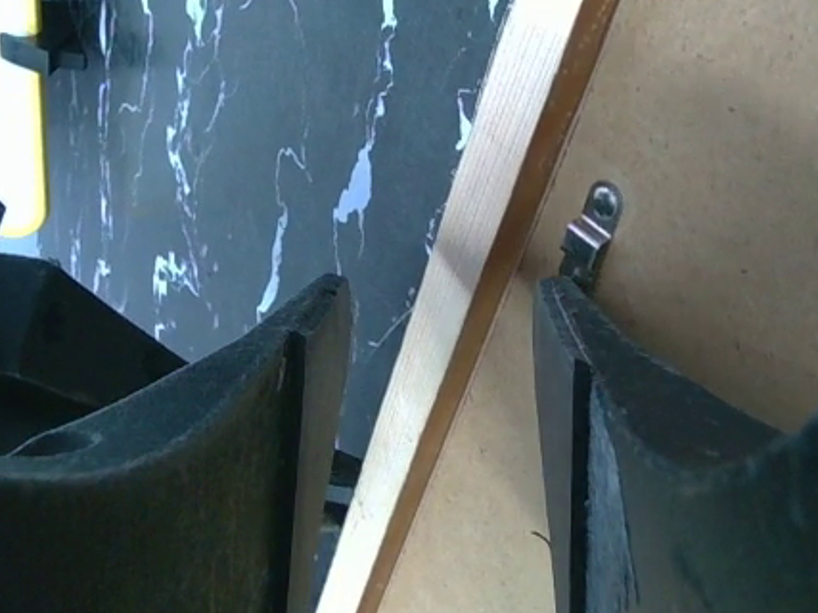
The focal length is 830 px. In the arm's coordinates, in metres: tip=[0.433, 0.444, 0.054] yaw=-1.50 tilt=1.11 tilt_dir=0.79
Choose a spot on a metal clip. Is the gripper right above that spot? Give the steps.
Metal clip: pixel (589, 234)
Where the gripper would land: (498, 280)
Gap right in the image ~ 0.020 m
Gap up in the image ~ 0.012 m
Image right, in the arm's axes = (cos(yaw), sin(yaw)) = (cos(-1.50), sin(-1.50)) = (0.071, -0.997)
Image up, in the arm's axes = (-sin(yaw), cos(yaw)) = (0.997, 0.071)
Move = gap right * image right + gap up * image up = 0.020 * (0.071, -0.997) + 0.012 * (0.997, 0.071) = (0.013, -0.019) m
Target = tip + move = (0.433, 0.444) + (0.013, -0.019) = (0.446, 0.425) m
Distance to move = sqrt(0.013**2 + (-0.019)**2) = 0.023 m
Lined up (within 0.02 m)? 0.023 >= 0.02, so no
